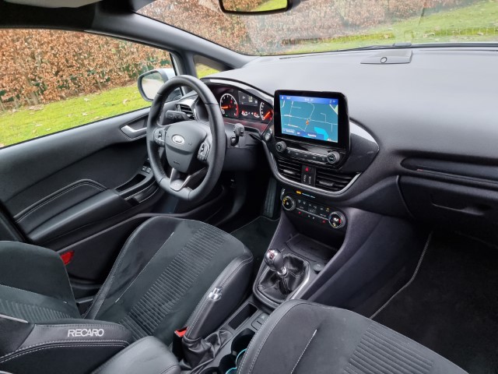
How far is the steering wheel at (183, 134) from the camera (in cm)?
105.1
